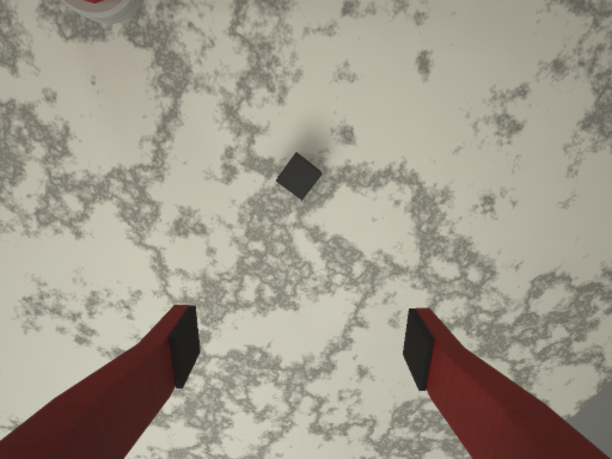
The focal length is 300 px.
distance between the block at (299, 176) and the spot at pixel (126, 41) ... 219 mm
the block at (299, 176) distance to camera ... 308 mm
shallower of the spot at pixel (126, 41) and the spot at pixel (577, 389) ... the spot at pixel (126, 41)
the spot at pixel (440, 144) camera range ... 331 mm
